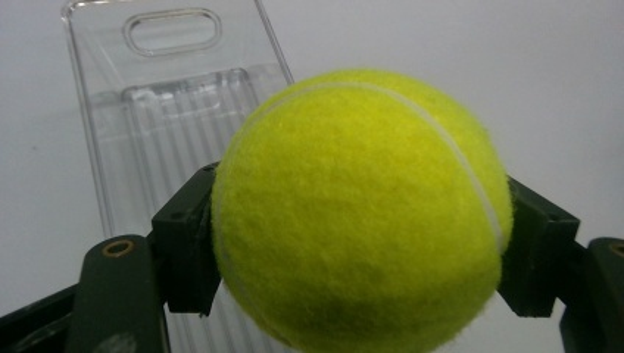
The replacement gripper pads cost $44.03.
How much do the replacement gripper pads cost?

The replacement gripper pads cost $44.03.

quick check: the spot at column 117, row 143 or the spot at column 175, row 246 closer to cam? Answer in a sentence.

The spot at column 175, row 246 is closer to the camera.

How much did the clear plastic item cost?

Can't tell from the photo

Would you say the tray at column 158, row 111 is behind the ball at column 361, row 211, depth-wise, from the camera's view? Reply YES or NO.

YES

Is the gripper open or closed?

Partly open, closed around an object

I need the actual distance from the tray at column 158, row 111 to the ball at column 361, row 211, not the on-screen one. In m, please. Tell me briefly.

Looks like 0.219 m.

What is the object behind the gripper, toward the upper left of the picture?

A clear plastic tray-like item

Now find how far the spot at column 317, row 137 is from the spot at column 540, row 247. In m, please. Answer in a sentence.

My estimate is 0.057 m.

